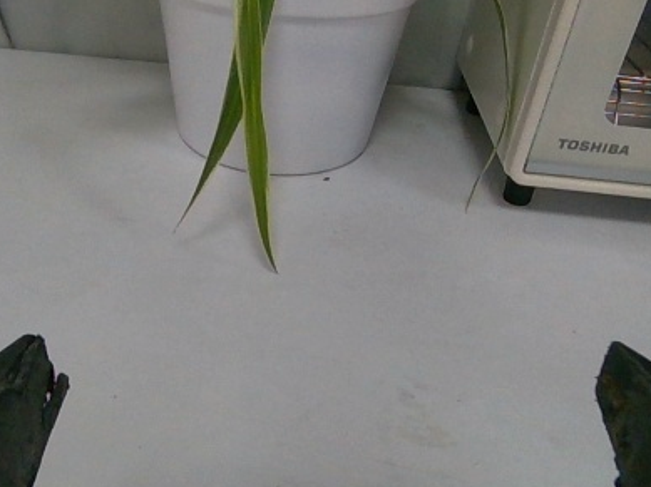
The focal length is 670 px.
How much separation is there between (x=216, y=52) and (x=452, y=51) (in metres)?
0.242

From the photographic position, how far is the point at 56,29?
55.3 centimetres

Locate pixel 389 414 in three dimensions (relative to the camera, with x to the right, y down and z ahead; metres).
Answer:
(0.026, 0.071, 0.283)

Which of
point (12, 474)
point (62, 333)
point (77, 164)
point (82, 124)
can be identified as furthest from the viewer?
point (82, 124)

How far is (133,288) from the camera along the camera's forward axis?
1.079 ft

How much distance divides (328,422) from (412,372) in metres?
0.052

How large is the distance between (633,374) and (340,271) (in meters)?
0.271

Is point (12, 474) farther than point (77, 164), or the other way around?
point (77, 164)

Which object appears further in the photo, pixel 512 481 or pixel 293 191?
pixel 293 191

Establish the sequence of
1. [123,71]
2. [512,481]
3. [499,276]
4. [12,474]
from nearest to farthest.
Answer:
[12,474] < [512,481] < [499,276] < [123,71]

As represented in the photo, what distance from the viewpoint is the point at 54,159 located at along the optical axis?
429 mm

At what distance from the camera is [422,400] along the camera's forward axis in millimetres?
293

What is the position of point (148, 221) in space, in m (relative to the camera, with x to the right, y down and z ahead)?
(-0.103, -0.013, 0.381)

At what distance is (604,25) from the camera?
0.355 meters

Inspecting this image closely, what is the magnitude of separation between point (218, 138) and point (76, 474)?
163 mm

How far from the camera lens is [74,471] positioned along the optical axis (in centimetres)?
23.7

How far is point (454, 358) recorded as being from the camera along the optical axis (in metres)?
0.319

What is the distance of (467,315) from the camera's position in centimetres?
34.7

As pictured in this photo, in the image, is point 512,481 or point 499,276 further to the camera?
point 499,276

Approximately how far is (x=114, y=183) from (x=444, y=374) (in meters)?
0.235

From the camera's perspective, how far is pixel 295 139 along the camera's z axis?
418 millimetres

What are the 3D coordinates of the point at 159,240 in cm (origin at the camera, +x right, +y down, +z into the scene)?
(-9.3, -0.2, 36.6)

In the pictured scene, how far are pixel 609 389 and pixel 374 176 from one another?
36.2cm
